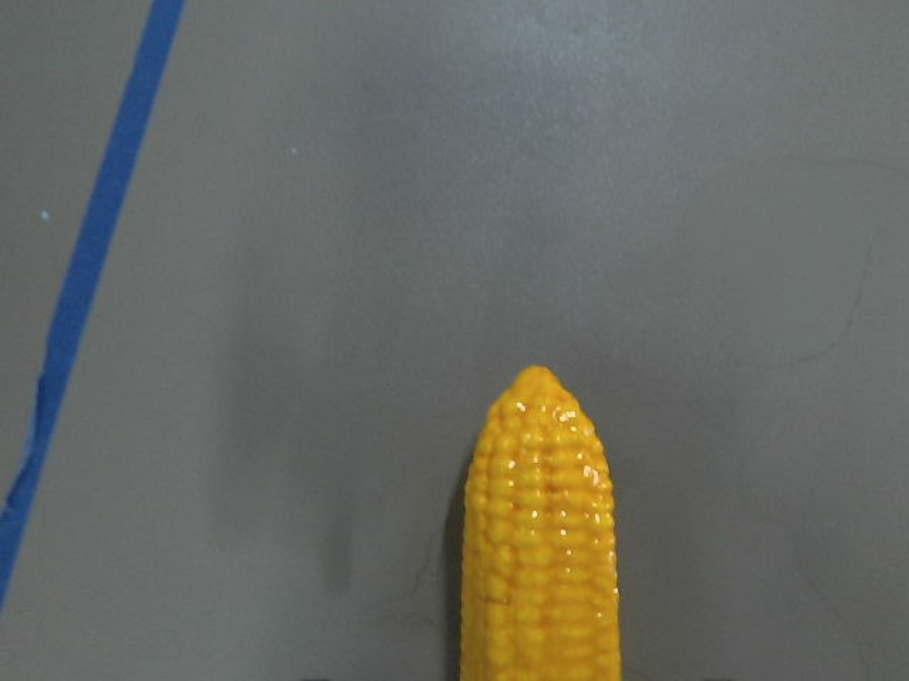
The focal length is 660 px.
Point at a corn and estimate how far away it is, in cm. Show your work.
Pixel: (541, 582)
Opposite edges: (465, 523), (612, 523)
Size in the image = 612 − 465 = 147 px
True size ≈ 3.9 cm
Depth = focal length × true size ÷ size in the image = 660 × 3.9 ÷ 147 = 17.5 cm
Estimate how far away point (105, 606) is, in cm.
19.7
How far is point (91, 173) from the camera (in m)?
0.210
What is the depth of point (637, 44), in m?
0.220
